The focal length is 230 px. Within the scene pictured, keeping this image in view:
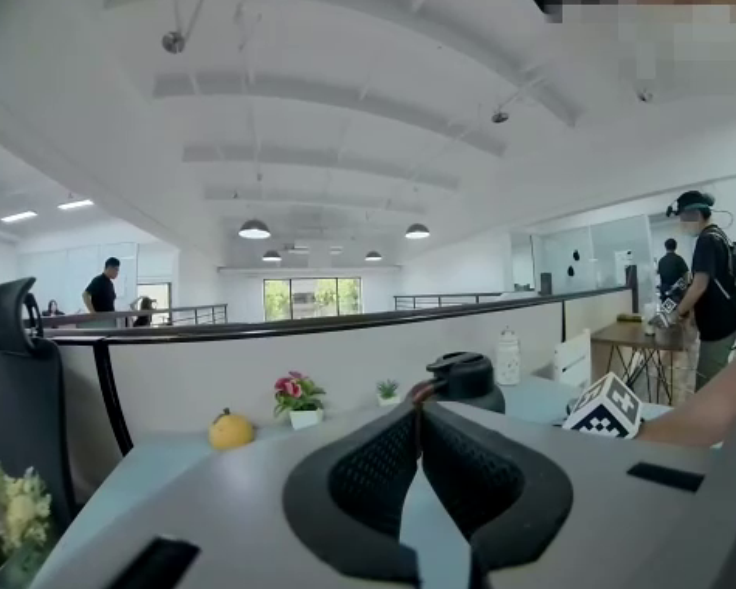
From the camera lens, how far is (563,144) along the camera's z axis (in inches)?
96.48

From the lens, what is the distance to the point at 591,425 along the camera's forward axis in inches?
6.73

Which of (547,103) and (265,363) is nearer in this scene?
(265,363)

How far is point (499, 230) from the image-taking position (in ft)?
13.31

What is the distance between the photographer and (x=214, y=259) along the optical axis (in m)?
5.51

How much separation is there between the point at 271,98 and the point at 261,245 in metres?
4.32

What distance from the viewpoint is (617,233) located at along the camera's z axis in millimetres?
2922

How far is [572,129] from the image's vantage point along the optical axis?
87.63 inches

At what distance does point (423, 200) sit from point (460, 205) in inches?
43.82

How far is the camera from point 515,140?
3126 millimetres

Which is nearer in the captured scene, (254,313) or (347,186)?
(347,186)

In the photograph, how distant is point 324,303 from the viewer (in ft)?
20.83

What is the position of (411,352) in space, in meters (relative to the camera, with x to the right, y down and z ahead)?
(0.130, 0.181, 0.700)

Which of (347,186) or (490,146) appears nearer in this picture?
(490,146)

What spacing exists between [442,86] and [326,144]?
2172 millimetres

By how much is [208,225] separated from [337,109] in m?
4.16

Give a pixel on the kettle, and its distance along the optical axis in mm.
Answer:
(467,380), 306 mm

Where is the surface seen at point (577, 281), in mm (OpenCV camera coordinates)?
(4531, -264, 3863)
